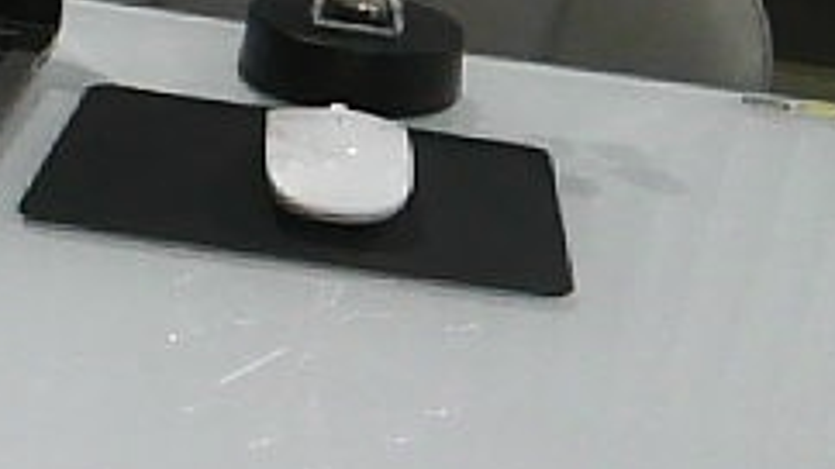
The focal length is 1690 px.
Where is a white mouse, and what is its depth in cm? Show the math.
Position in the image: (336, 160)
Opposite edges: (267, 163), (412, 163)
Apparent span = 412 - 267 = 145 px
Real span: about 5.7 cm
Distance from the camera = focal length * real span / apparent span = 1690 * 5.7 / 145 = 66.4 cm
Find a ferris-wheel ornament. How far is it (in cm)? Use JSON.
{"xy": [353, 39], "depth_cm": 77.4}
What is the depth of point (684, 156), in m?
0.781
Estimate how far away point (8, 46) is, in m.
0.774
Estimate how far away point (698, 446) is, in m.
0.534
